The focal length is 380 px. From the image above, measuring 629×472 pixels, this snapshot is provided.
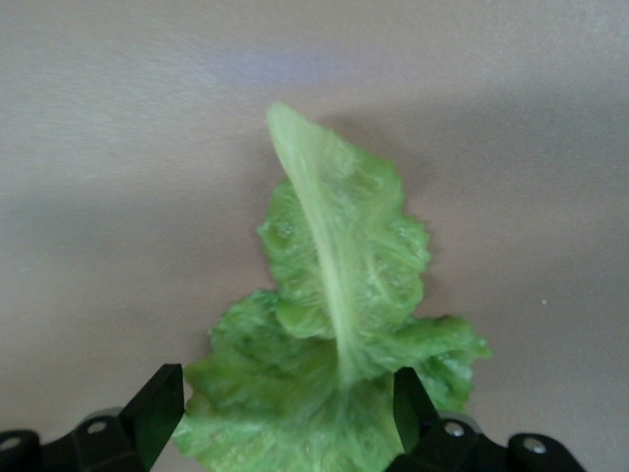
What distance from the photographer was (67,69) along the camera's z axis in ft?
0.43

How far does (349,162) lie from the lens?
0.12 m

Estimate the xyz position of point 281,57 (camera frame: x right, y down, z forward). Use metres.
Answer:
(-0.012, -0.059, 0.123)

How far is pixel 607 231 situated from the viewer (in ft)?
0.43

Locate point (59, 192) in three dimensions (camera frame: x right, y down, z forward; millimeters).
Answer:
(-98, -17, 144)

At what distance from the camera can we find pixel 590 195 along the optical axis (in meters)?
0.13

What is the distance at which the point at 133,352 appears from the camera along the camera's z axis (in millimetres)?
163

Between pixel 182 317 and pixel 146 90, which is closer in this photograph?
pixel 146 90

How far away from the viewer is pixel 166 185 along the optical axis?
139mm

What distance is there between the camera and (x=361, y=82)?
12.3cm

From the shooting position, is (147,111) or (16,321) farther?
(16,321)

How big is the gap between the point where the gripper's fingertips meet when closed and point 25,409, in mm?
130

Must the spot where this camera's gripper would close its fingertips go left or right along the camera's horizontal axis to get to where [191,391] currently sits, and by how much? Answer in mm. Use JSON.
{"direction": "left", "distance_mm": 41}

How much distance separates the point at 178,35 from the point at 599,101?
0.14 meters

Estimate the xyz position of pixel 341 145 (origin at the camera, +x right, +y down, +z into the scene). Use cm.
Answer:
(0.7, -2.8, 11.7)

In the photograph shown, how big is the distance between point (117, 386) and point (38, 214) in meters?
0.08

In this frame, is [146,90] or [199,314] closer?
[146,90]

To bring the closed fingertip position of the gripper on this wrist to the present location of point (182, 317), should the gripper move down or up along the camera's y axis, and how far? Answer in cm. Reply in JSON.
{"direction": "up", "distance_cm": 2.7}

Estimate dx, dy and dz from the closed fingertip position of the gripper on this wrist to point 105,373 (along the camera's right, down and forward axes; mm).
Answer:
(-83, 1, 4)

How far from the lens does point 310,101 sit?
0.415ft

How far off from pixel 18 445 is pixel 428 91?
6.04 inches

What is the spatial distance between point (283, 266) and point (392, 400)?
66 mm

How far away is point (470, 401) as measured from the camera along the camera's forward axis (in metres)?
0.16

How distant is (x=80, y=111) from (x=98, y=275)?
63mm

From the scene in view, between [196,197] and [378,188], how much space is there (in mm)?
67
